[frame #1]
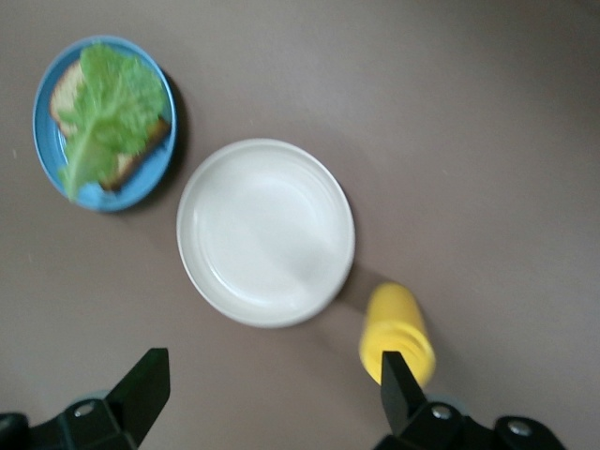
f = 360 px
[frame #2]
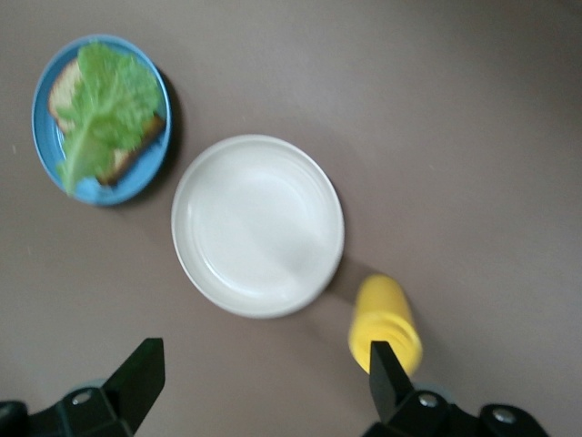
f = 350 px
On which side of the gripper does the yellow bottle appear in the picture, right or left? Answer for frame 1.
Right
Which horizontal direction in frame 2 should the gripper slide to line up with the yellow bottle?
Right
